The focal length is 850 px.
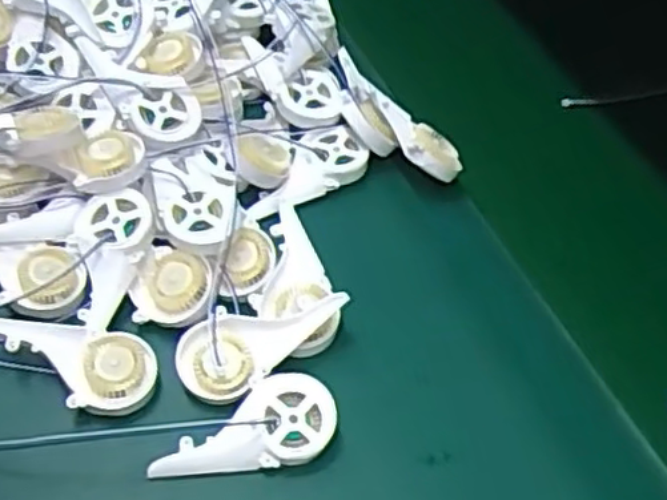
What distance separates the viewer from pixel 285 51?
0.560 meters

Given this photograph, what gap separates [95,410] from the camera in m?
0.431

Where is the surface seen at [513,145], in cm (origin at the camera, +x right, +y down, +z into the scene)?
(15.5, -9.0, 74.1)

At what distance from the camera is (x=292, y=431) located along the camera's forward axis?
1.375ft

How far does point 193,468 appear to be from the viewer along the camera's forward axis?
1.371 feet

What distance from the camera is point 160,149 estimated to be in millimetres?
506

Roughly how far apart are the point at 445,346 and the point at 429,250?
69 millimetres

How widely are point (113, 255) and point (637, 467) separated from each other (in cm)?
29.8

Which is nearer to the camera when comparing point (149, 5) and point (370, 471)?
point (370, 471)

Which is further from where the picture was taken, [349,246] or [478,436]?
[349,246]

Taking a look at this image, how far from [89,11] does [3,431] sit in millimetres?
279

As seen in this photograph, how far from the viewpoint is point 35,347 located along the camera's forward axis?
0.439m

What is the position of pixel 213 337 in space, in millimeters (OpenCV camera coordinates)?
(-64, 47, 452)

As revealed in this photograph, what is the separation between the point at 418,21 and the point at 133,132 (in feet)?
1.077

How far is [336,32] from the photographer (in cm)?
60.9

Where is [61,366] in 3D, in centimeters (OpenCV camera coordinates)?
(-14.2, 6.1, 43.9)

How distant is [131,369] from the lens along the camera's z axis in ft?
1.445

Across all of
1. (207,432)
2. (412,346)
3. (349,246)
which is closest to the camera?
(207,432)

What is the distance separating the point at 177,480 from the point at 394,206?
0.219 meters

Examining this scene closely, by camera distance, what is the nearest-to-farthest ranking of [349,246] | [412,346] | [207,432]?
[207,432] < [412,346] < [349,246]

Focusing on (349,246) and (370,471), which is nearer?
(370,471)

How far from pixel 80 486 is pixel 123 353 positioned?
0.070 metres

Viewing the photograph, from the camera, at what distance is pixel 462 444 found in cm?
43.9
